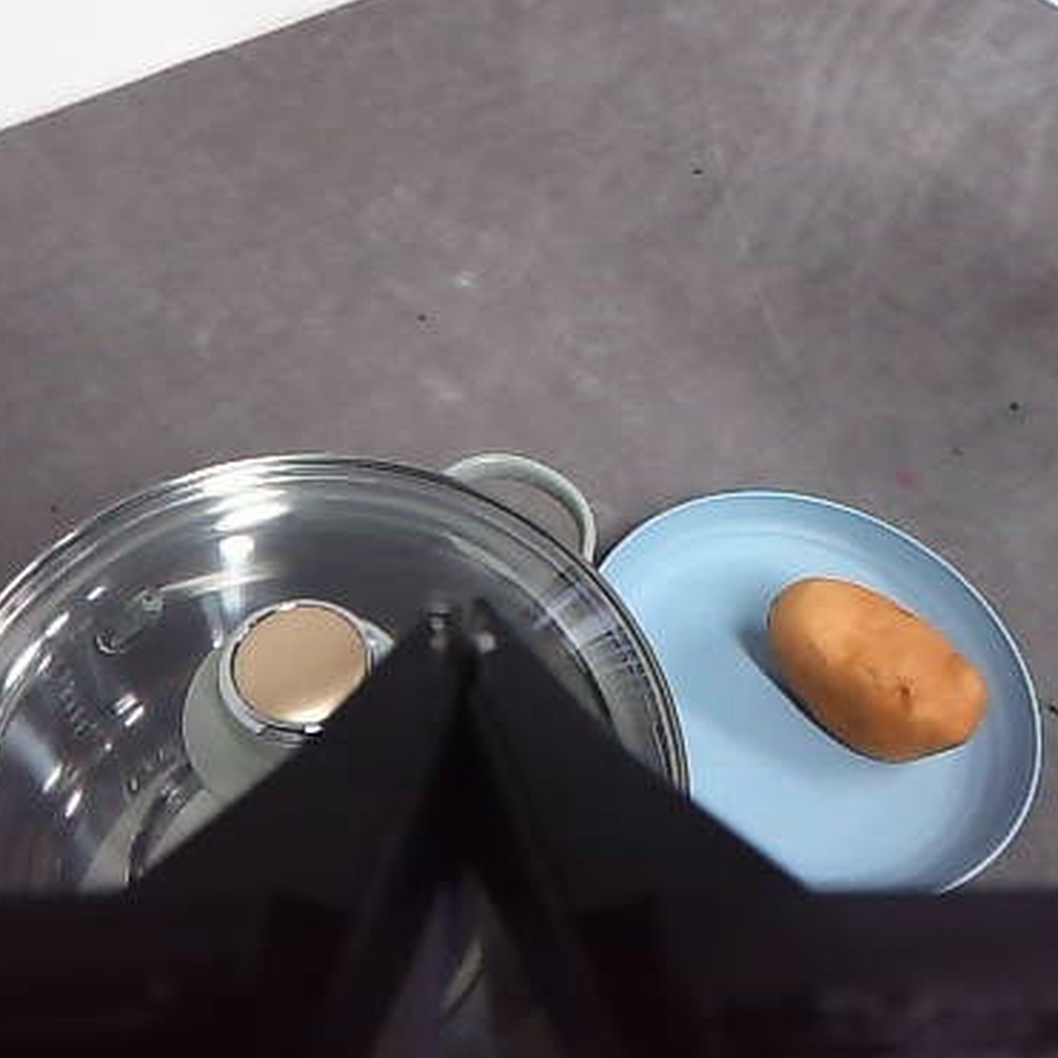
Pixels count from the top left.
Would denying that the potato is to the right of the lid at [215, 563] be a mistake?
Yes
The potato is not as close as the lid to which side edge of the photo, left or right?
Left
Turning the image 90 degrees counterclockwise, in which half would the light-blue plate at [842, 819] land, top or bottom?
Top
